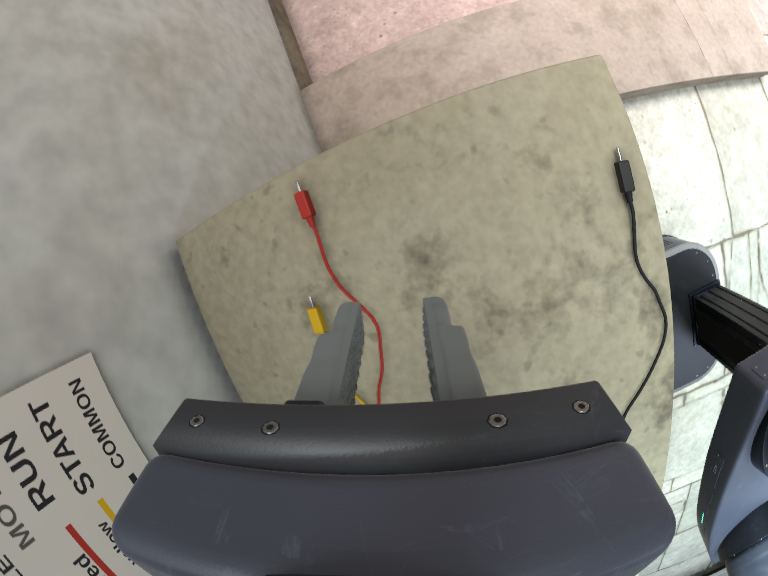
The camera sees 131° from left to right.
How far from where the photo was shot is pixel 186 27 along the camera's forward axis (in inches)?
20.43

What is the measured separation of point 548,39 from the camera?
73.7cm

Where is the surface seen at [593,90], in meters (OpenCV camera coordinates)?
(0.199, -0.188, 0.237)

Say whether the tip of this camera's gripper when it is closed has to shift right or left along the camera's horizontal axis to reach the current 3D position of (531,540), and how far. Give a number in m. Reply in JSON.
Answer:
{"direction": "right", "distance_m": 0.019}

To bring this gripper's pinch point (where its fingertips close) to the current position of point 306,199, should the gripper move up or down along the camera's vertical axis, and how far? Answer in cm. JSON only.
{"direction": "up", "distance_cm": 10.7}

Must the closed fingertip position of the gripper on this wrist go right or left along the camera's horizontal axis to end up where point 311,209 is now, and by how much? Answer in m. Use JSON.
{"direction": "left", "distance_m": 0.080}

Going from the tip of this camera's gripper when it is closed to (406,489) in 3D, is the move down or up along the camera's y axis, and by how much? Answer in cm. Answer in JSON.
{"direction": "down", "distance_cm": 2.1}

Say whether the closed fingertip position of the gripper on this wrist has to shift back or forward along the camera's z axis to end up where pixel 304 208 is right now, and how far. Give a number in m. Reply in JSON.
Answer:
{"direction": "forward", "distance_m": 0.175}

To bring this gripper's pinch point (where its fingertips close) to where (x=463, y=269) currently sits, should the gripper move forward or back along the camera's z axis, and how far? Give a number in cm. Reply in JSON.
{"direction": "forward", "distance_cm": 15.8}

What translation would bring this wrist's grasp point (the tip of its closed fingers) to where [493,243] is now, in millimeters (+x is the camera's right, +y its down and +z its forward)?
(100, -57, 143)

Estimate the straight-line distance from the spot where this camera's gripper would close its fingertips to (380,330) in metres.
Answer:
0.20

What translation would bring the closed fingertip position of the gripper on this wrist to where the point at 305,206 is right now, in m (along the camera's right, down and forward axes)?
(-0.086, -0.099, 0.174)

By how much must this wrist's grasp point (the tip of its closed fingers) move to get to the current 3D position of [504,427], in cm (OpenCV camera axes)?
(2.1, 1.5, -10.0)

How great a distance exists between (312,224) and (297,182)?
0.05 metres

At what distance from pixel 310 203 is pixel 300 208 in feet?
0.04

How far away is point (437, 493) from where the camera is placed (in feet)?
0.17

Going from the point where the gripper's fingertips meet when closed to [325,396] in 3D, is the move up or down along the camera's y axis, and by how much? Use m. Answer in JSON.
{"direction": "down", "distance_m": 0.018}

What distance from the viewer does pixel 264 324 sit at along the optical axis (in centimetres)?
40.9

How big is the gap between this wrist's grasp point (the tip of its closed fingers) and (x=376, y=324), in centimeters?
19.7
